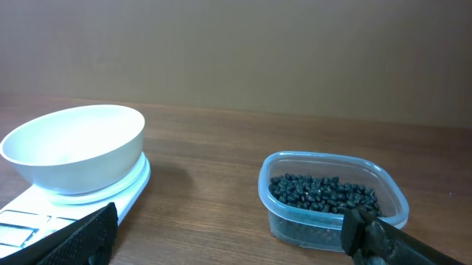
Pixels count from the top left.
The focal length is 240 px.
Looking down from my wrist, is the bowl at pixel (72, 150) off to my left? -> yes
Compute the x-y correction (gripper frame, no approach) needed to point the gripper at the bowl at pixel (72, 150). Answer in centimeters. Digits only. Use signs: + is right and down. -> -25.6, 11.1
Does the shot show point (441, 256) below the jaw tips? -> yes
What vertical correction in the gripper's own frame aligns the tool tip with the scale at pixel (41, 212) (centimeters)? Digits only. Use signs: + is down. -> 14.2
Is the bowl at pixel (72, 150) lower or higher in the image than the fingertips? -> higher
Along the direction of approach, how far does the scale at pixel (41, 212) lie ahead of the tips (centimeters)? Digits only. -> 15.2
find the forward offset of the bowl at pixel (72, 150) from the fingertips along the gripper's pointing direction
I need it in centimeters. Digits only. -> 25.5
